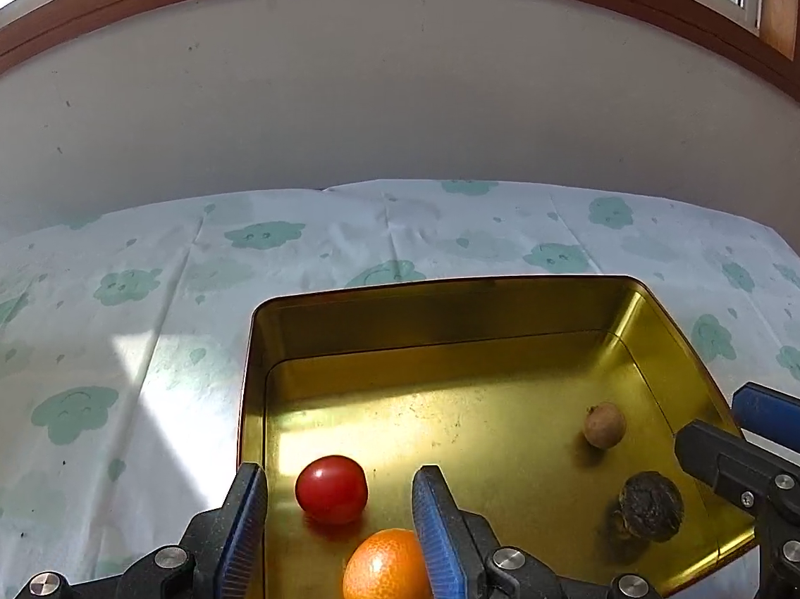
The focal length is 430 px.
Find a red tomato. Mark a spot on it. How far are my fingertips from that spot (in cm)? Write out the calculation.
Where the fingertips would meet: pixel (337, 475), depth ≈ 13.1 cm
Red tomato: pixel (333, 484), depth ≈ 17.5 cm
Forward = object depth - fingertip depth = 17.5 - 13.1 = 4.4 cm
Right of the fingertips ≈ -0.2 cm
Down from the fingertips ≈ 1.6 cm
Distance = √(forward² + right² + down²) = √(4.4² + (-0.2)² + 1.6²) = 4.7 cm
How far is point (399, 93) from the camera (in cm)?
44.1
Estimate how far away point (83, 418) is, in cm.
23.7
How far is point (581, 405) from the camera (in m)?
0.222
